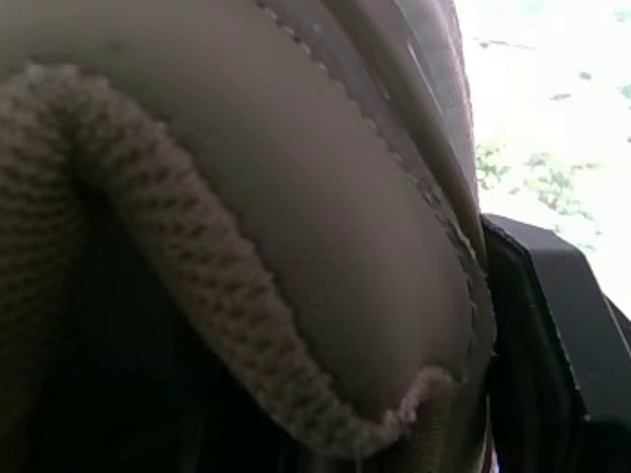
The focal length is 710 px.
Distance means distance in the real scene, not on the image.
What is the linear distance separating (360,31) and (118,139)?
28 mm

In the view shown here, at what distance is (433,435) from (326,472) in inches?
0.41

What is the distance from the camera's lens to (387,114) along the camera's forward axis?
6.5 cm

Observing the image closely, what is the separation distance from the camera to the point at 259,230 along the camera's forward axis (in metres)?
0.06

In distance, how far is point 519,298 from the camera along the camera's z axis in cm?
7.1

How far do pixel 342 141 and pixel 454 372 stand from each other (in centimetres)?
2.4

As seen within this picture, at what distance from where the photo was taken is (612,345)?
65 mm

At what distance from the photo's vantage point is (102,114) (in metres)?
0.06

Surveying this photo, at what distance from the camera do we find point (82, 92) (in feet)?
0.18

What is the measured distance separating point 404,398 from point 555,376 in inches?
0.61

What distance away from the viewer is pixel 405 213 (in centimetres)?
6.1

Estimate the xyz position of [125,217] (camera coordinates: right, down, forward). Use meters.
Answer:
(-0.016, -0.002, 0.059)

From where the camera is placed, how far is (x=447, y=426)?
67mm

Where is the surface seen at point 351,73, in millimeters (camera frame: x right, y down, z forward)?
(3, -15, 63)

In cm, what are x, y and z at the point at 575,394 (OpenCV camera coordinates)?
(2.3, 1.4, 6.2)

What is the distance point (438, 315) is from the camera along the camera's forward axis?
63 mm
